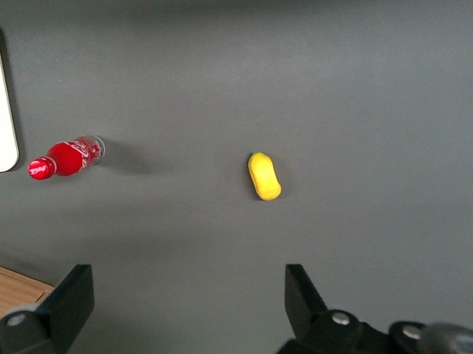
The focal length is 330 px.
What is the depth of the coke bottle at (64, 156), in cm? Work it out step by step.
Real size ~ 5.0 cm
Edge pixels: (61, 142), (70, 175)
Size in pixels = sqrt((70 - 61)**2 + (175 - 142)**2) = 34 px
Depth = focal length * real size / size in pixels = 330 * 5.0 / 34 = 48.5 cm
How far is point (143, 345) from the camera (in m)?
0.654
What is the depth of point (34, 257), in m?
0.623
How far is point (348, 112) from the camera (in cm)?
58.0
